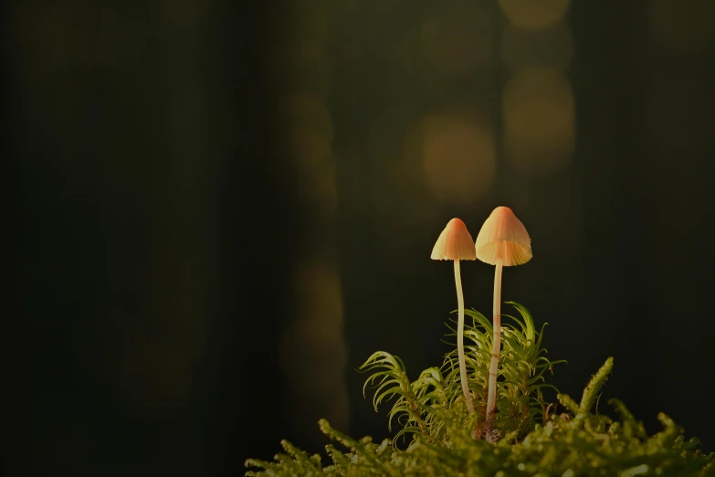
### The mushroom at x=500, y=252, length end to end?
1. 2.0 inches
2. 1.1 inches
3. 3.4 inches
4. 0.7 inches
1

